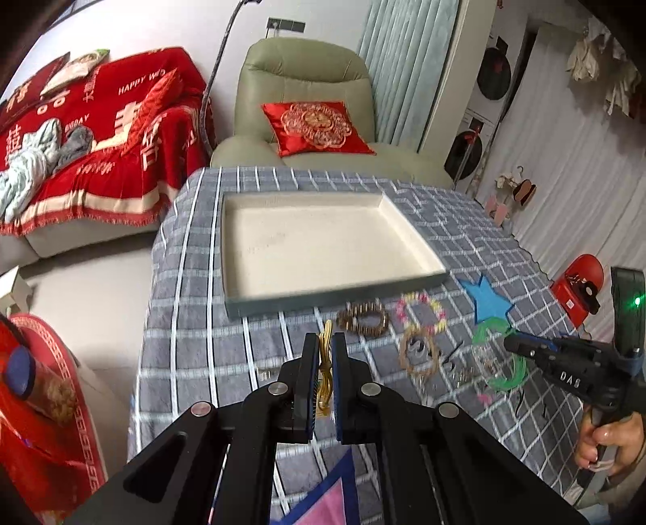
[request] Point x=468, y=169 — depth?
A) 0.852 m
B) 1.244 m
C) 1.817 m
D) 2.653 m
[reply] C
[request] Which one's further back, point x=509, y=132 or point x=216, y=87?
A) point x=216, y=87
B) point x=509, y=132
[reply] B
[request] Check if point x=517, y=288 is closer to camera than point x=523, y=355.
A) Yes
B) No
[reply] B
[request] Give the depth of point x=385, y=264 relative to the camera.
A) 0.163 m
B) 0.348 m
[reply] B
